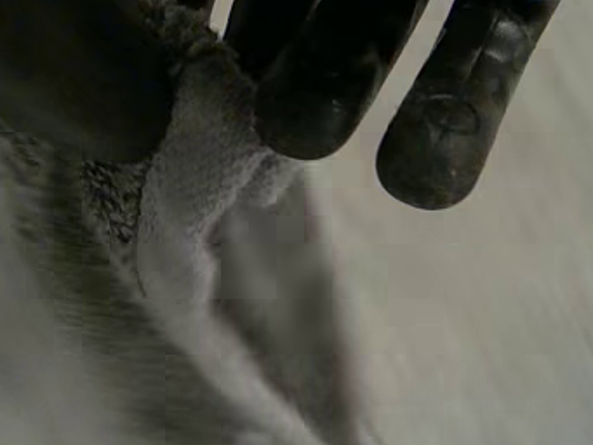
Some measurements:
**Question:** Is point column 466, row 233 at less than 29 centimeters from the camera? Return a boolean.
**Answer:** False

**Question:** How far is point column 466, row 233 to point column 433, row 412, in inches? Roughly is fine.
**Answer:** They're about 7 inches apart.

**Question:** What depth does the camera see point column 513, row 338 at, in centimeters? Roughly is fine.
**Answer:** I'd estimate 61 centimeters.

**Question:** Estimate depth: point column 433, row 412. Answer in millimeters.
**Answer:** It's about 634 millimeters away.

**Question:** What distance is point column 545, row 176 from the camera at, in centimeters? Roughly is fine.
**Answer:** Around 57 centimeters.

